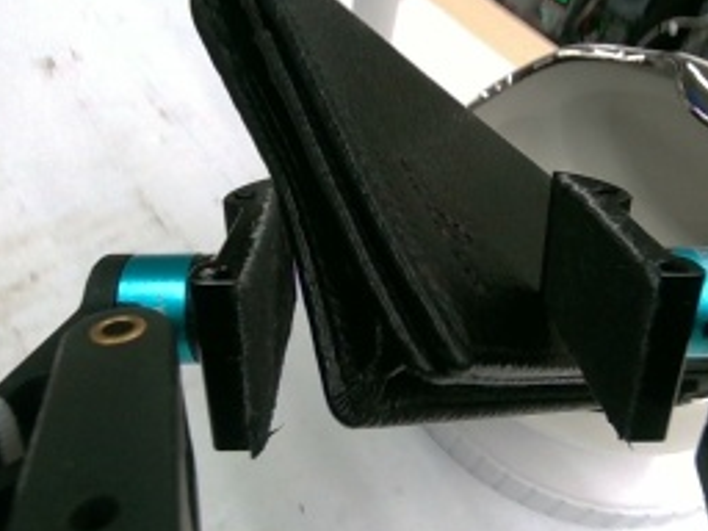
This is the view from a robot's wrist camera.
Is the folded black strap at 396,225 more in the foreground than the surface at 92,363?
No

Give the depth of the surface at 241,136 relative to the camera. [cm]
31.2 centimeters

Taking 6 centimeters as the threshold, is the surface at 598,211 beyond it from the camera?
Yes

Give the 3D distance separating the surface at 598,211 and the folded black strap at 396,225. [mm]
32 millimeters

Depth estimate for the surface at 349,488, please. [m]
0.210 meters

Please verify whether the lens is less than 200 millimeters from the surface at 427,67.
No

